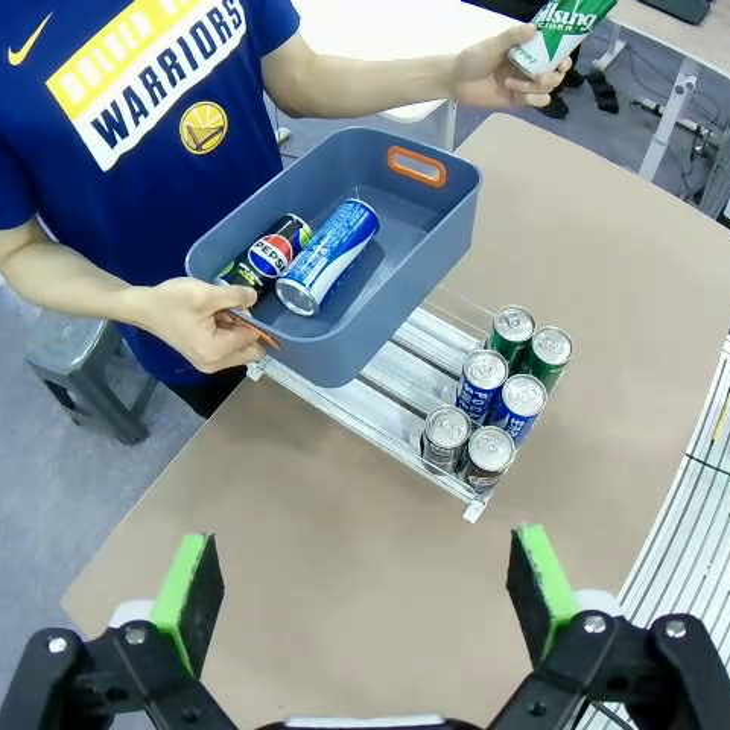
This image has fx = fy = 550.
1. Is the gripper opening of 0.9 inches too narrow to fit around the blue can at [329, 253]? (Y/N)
Y.
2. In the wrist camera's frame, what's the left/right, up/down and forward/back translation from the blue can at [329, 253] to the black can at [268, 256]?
Left 2.4 inches, then down 0.0 inches, then forward 0.2 inches.
